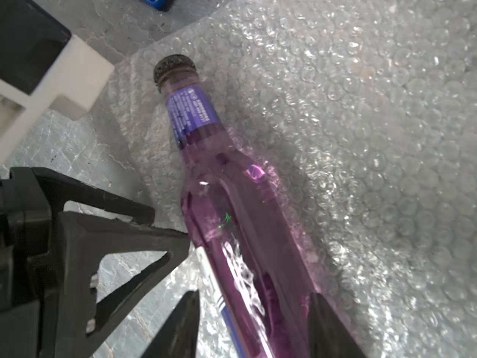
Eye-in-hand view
Relative to the hand, does the bubble wrap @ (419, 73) fall on the left or right? Tell me briefly. Should be right.
Distance from the jaw tips to the bubble wrap along the approach axis? A rough figure will do. Tell me briefly. 9 cm from the fingertips.
the depth at the purple bottle? A rough figure will do. Tell me briefly. Roughly 13 cm from the viewpoint.
How far left or right should I steer the arm to line up with the purple bottle? A rough figure will do. Tell me briefly. From here, 1 cm left.
